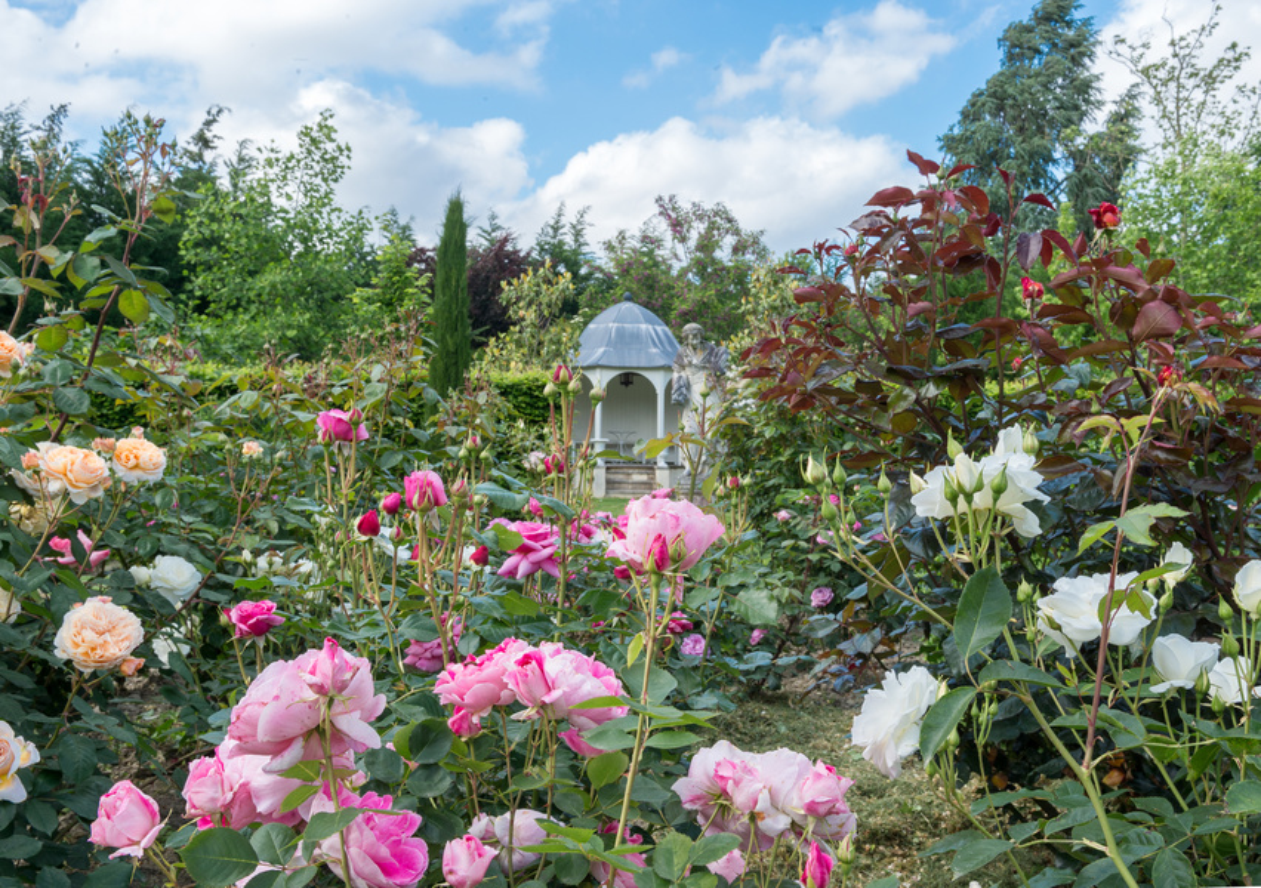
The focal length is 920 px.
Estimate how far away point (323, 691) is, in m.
0.74
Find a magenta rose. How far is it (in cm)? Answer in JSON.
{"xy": [304, 706], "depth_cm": 73.4}
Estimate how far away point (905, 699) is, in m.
0.83
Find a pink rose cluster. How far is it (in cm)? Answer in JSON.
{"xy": [530, 688], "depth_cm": 78.0}
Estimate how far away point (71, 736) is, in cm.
105.3
